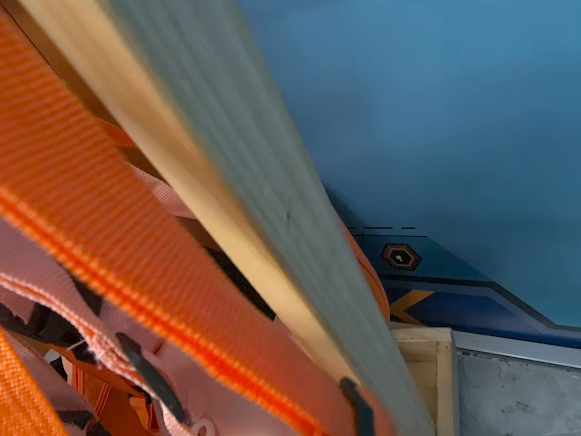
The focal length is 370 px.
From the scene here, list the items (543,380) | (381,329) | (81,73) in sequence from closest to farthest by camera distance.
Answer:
(81,73) < (381,329) < (543,380)

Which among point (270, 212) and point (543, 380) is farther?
point (543, 380)

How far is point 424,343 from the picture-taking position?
37.5 centimetres

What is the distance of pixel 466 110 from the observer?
0.893 ft

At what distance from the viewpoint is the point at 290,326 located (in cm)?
13.7

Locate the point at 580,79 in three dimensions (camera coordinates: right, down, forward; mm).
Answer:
(186, -82, 226)

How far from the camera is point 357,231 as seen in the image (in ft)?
1.36

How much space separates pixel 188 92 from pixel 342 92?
9.61 inches

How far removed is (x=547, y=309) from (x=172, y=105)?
42.5cm

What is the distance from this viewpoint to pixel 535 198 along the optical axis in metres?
0.29

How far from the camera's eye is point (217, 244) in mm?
112

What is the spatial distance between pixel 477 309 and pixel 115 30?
438 millimetres

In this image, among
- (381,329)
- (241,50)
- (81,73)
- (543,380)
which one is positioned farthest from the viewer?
(543,380)

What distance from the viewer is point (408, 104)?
290 mm

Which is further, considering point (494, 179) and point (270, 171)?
point (494, 179)

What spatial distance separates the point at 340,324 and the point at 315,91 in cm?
22.3

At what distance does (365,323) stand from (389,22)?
0.20 meters

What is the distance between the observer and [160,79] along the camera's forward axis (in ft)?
0.26

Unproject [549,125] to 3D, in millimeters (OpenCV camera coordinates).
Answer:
(186, -61, 251)

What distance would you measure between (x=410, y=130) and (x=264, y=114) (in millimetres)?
222

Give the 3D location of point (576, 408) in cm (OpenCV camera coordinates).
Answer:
(28.1, 17.4, 31.9)

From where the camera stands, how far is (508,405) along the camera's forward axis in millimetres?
347

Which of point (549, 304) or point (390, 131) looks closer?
point (390, 131)
